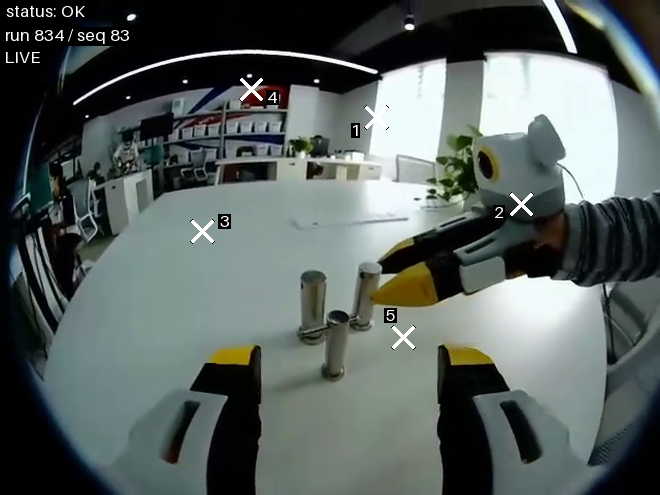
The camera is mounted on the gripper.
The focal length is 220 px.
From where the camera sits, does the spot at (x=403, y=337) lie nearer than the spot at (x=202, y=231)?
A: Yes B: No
A
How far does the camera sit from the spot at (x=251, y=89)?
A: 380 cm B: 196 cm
A
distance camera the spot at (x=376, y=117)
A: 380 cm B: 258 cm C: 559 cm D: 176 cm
A
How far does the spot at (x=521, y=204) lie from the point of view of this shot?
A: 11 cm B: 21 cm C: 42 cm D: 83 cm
A
